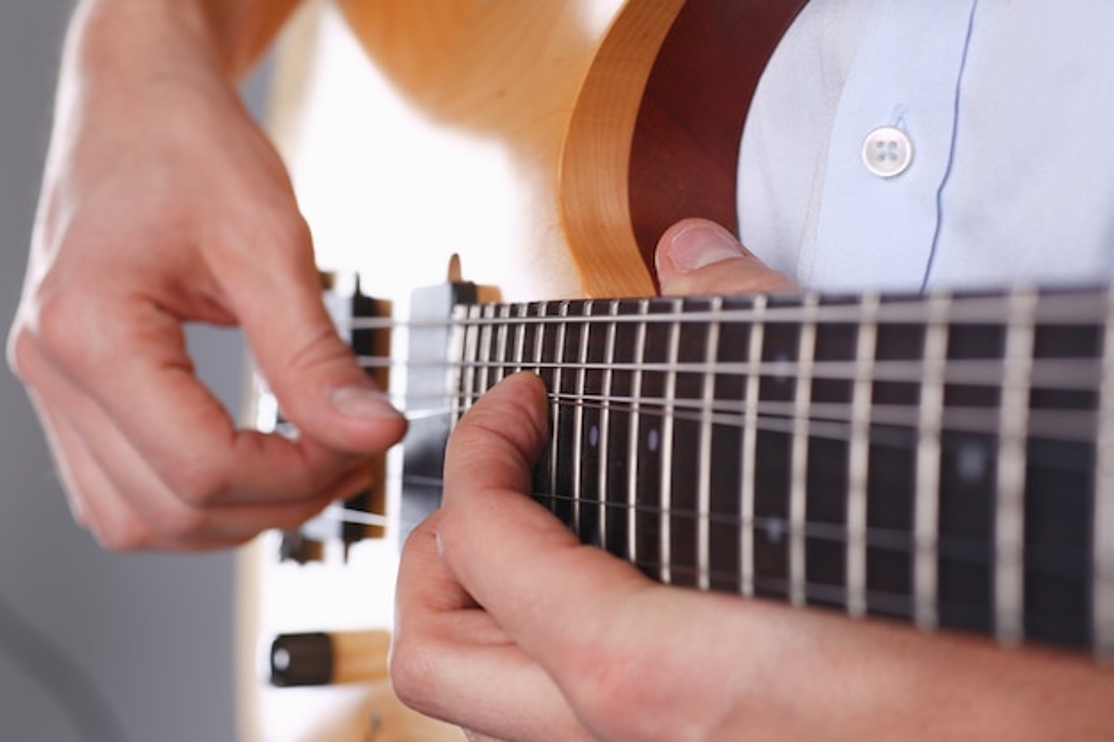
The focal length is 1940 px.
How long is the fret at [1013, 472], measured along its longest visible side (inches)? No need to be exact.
2
